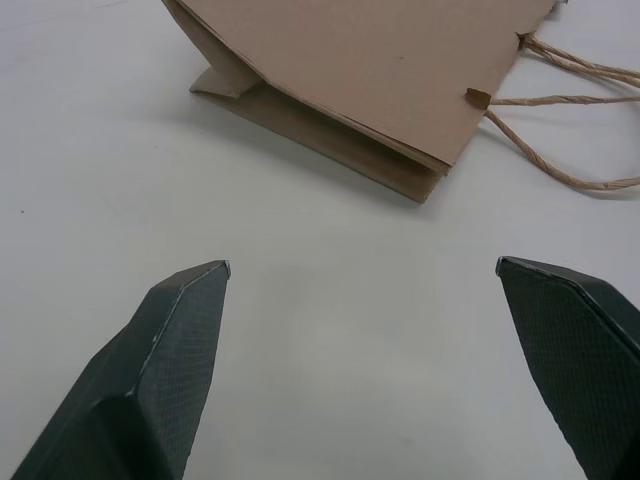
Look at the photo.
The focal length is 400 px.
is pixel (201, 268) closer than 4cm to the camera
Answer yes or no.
no
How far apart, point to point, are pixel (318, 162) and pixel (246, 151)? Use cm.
4
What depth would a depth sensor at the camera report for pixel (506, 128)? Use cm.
20
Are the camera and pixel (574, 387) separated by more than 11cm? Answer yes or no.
no
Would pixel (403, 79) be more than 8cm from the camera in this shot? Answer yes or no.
yes
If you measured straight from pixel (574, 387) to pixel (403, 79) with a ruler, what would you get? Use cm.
15
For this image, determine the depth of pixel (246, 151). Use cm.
19
